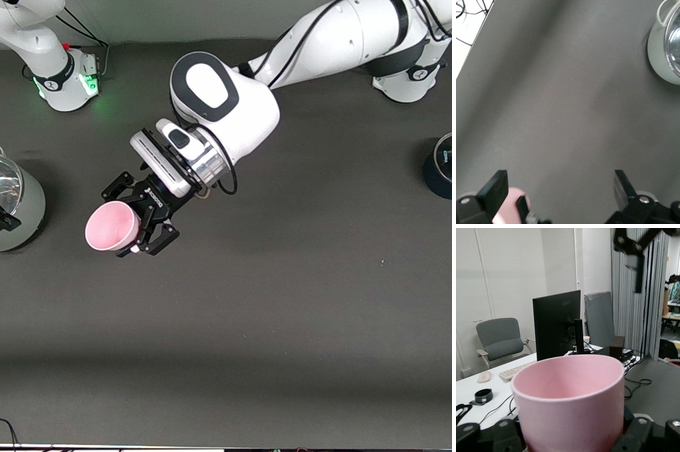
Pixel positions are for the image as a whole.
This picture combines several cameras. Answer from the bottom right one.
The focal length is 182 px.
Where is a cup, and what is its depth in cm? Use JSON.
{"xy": [568, 400], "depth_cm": 8.0}
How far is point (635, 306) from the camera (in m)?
2.360
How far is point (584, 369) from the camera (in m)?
0.139
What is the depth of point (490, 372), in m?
1.105
